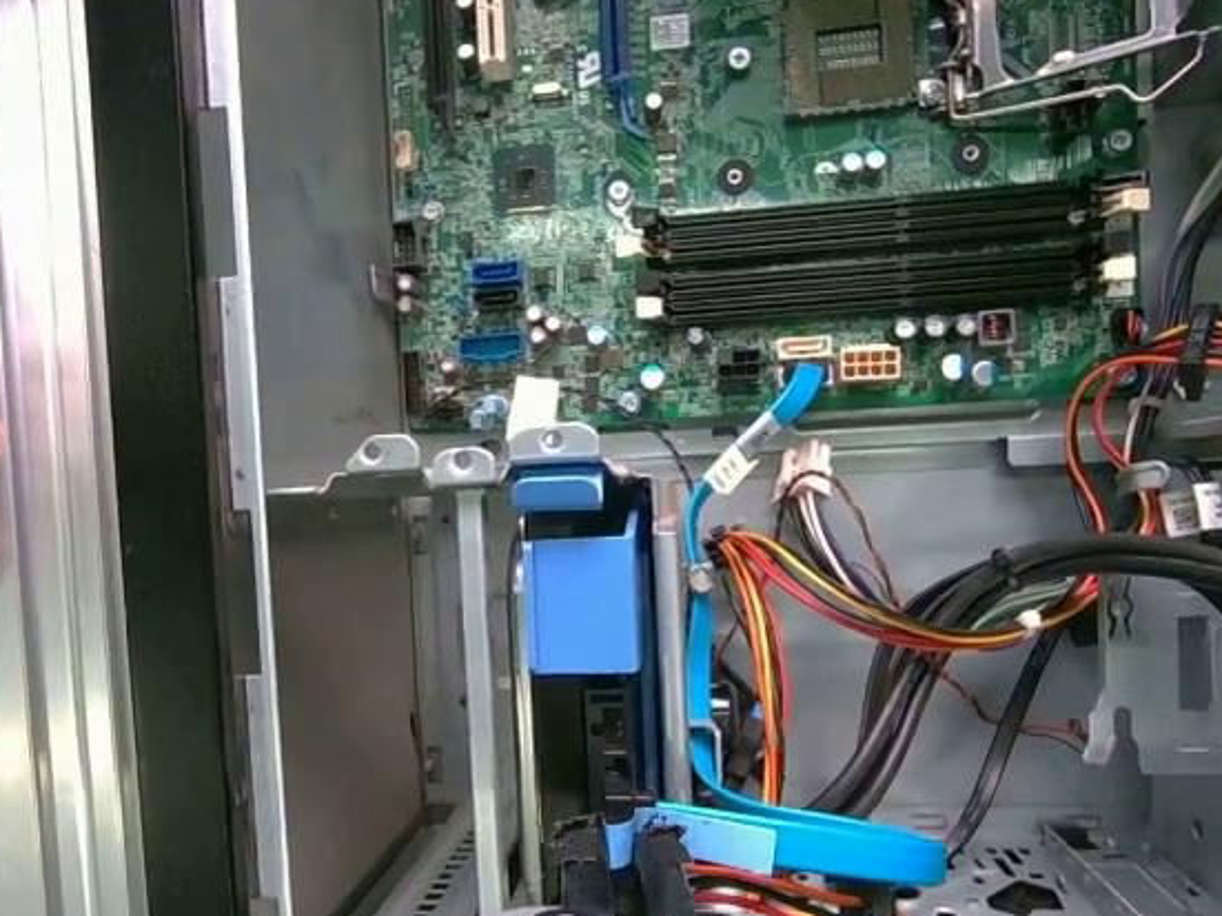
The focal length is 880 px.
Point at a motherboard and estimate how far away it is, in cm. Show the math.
Pixel: (673, 196)
Opposite edges: (395, 211), (1132, 211)
Size in the image = 1132 − 395 = 737 px
Actual size ≈ 23.9 cm
Depth = focal length × actual size / size in the image = 880 × 23.9 / 737 = 28.5 cm
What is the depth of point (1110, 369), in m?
0.276
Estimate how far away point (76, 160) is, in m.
0.355
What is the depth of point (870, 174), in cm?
28.7
